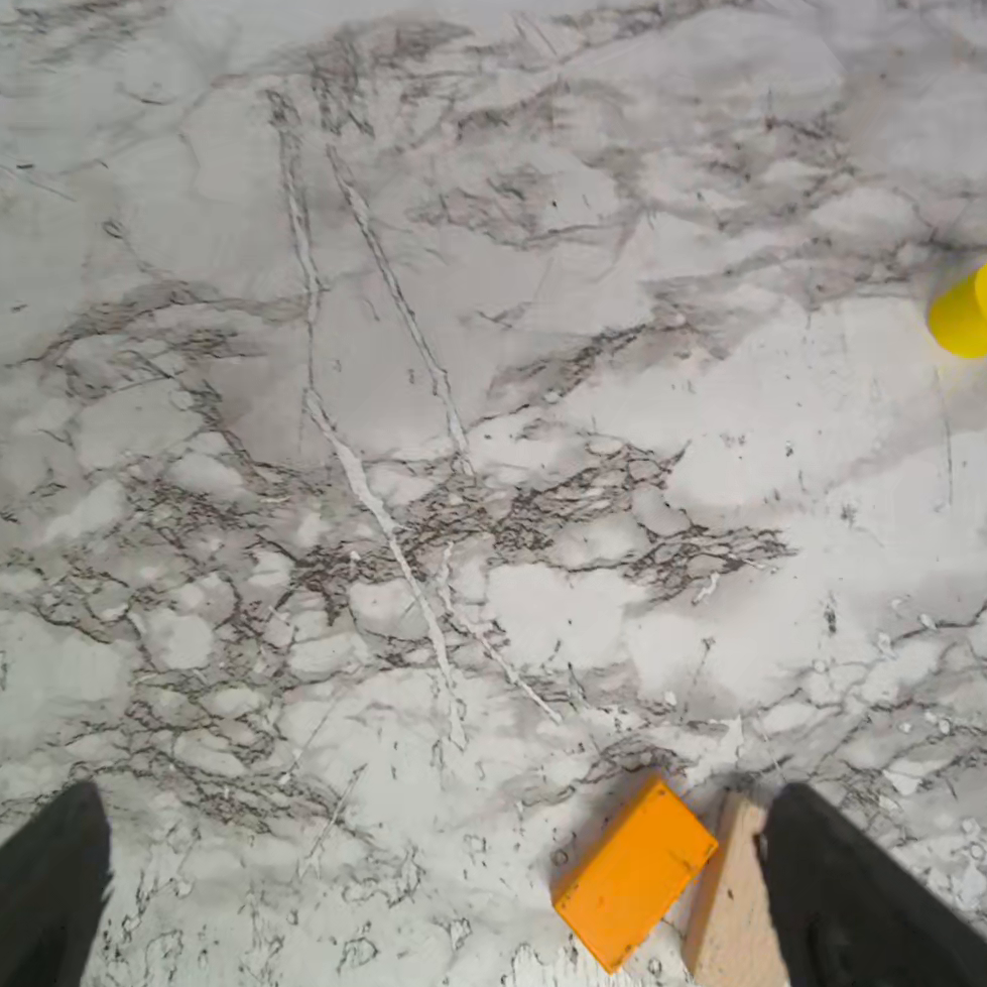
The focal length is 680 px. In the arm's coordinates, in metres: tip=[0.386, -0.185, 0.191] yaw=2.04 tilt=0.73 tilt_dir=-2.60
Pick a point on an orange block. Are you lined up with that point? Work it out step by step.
Orange block: at (615, 896)
Spot straight below the gripper: (455, 697)
Gap right in the picture ≈ 0.057 m
Gap up in the picture ≈ -0.062 m
Picture right, in the arm's axes = (cos(yaw), sin(yaw)) = (cos(2.04), sin(2.04)) = (-0.452, 0.892)
Picture up, in the arm's axes = (-sin(yaw), cos(yaw)) = (-0.892, -0.452)
Move = gap right × picture right + gap up × picture up = 0.057 × (-0.452, 0.892) + (-0.062) × (-0.892, -0.452) = (0.030, 0.079) m
Target = tip + move = (0.386, -0.185) + (0.030, 0.079) = (0.416, -0.106) m
Distance to move = √(0.030² + 0.079²) = 0.085 m
Lined up (within 0.02 m)? 0.085 ≥ 0.02, so no
